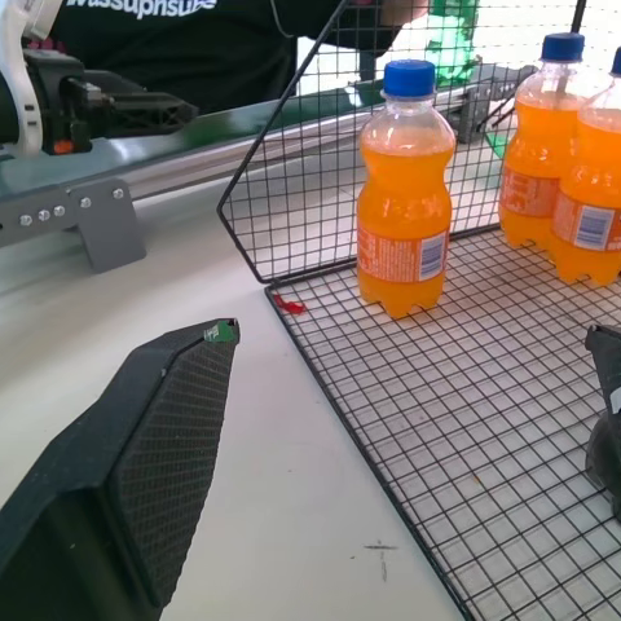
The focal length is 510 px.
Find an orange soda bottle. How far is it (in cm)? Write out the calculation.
Location: (553, 96)
Opposite edges: (508, 243), (574, 34)
Size in the image = √((574 - 508)² + (243 - 34)²) = 219 px
Actual size ≈ 15.6 cm
Distance = focal length × actual size / size in the image = 510 × 15.6 / 219 = 36.3 cm
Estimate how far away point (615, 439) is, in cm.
9.1
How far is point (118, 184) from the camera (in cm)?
38.0
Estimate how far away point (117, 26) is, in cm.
61.1
